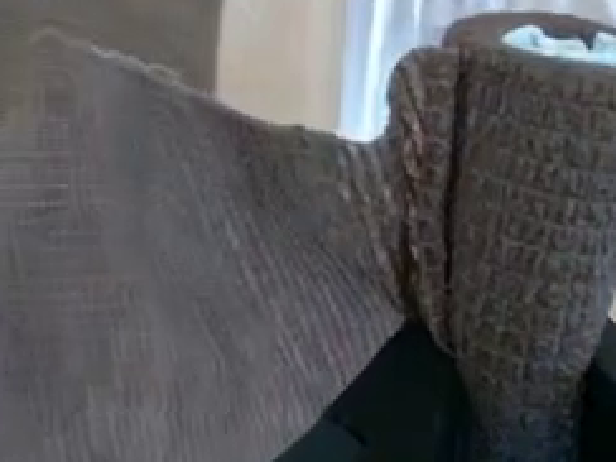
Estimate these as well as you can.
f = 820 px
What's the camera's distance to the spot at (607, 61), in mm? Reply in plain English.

The distance between the lens and the spot at (607, 61) is 84 mm.

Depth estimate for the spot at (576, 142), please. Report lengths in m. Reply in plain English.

The camera sees the spot at (576, 142) at a depth of 0.077 m.

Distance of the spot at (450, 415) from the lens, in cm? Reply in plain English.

Seen from the camera, the spot at (450, 415) lies at a depth of 8.0 cm.

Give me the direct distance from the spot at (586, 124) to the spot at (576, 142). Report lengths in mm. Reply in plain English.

The distance separating the spot at (586, 124) and the spot at (576, 142) is roughly 2 mm.

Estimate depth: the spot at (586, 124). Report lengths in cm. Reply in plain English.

Measured from the camera, the spot at (586, 124) is 7.6 cm away.

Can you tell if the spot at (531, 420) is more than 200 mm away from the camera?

no

